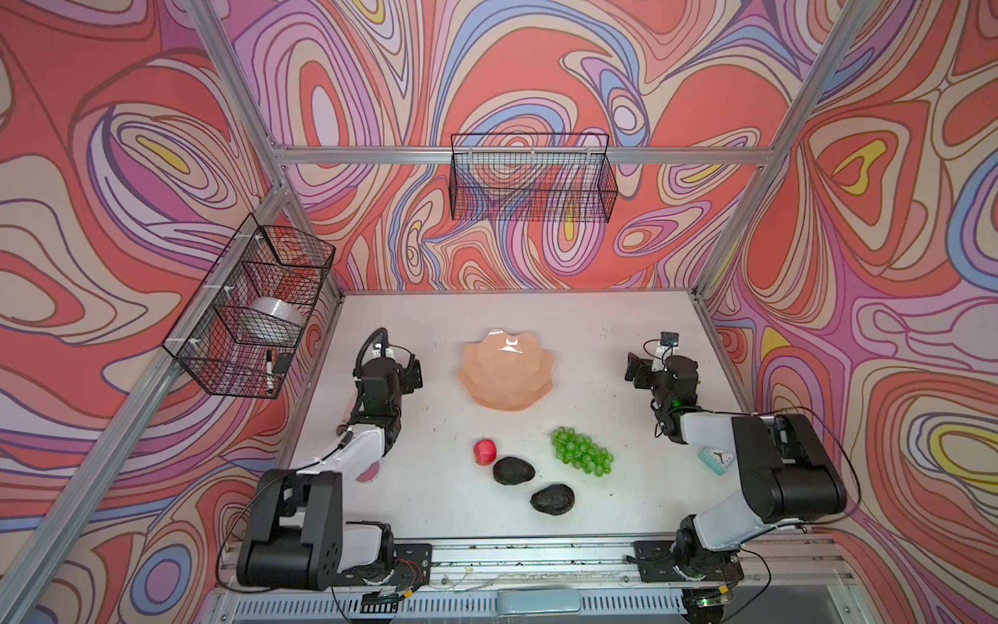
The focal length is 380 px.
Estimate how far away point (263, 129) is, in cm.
85.3
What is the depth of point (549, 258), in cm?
119.8
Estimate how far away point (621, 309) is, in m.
1.209
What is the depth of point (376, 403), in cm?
69.4
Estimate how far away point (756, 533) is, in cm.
54.9
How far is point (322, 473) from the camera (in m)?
0.462
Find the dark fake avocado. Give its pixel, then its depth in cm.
(509, 470), 82.1 cm
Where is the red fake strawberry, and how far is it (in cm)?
(485, 452), 84.9 cm
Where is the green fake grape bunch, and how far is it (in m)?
(579, 451), 0.852 m
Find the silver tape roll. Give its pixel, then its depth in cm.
(274, 309), 75.3 cm
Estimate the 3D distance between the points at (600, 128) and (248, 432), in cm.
106.7
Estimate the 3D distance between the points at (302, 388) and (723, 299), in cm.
126.8
